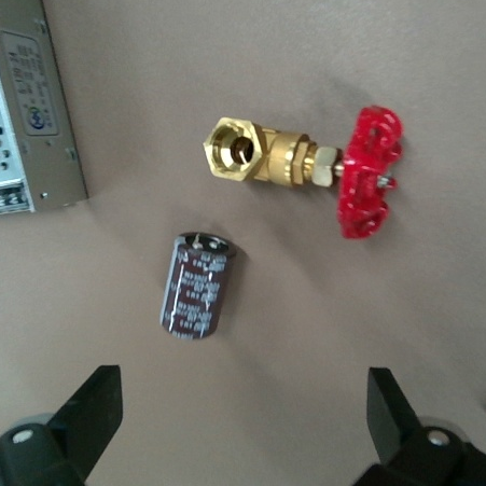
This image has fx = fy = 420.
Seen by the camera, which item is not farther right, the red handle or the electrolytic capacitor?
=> The electrolytic capacitor
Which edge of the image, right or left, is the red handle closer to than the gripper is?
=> Right
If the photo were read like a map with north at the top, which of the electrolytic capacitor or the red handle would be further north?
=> The red handle
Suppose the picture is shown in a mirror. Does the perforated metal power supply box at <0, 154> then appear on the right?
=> Yes
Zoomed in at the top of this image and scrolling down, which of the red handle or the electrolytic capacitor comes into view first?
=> The red handle
